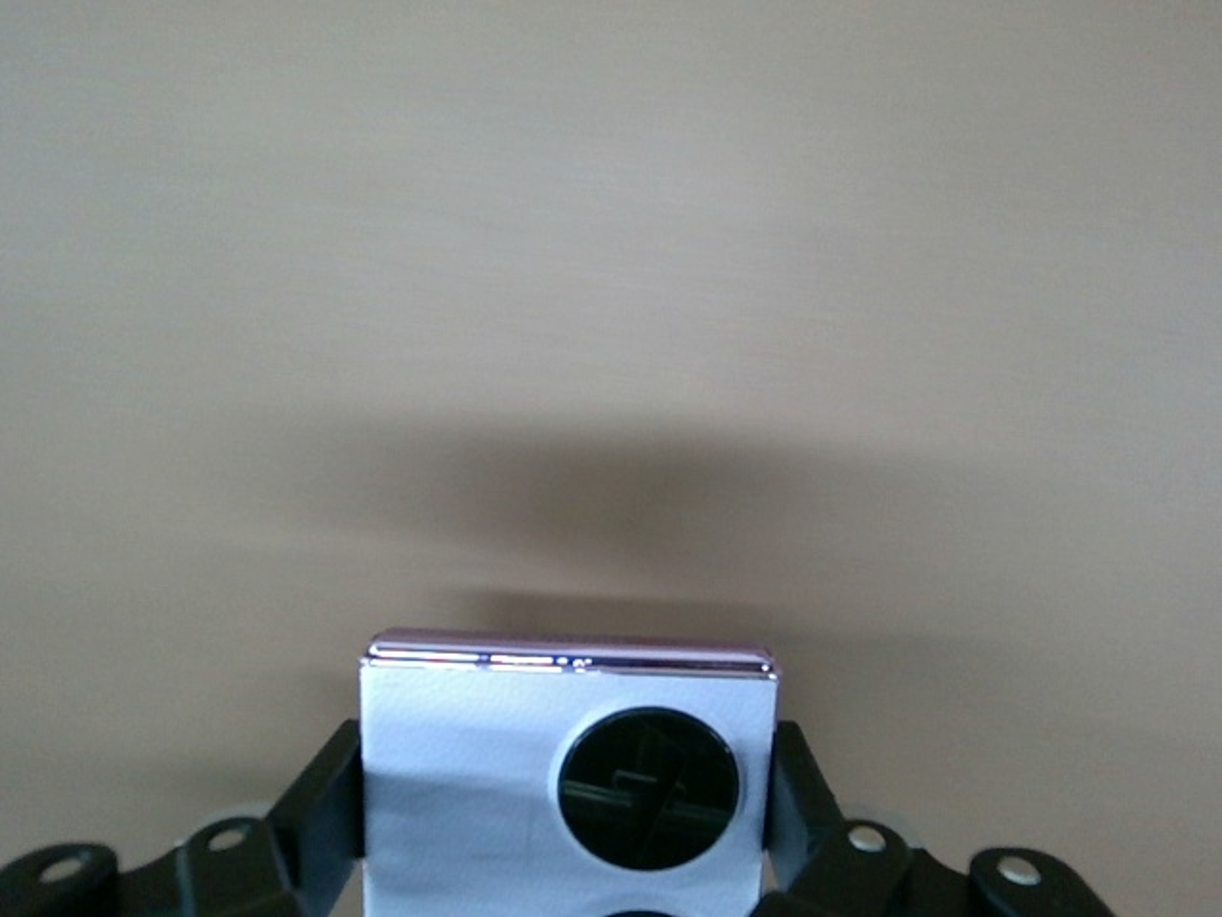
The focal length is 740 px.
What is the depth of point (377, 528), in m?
0.20
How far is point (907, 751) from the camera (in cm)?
21.1
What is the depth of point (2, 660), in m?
0.20
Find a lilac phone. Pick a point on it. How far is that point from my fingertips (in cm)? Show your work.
Where the fingertips would meet: pixel (570, 746), depth ≈ 16.4 cm
Lilac phone: pixel (569, 767), depth ≈ 12.7 cm
Ahead = object depth - fingertip depth = 12.7 - 16.4 = -3.7 cm
Right of the fingertips ≈ 0.2 cm
Down from the fingertips ≈ -1.1 cm
Total distance = √(ahead² + right² + down²) = √((-3.7)² + 0.2² + (-1.1)²) = 3.9 cm
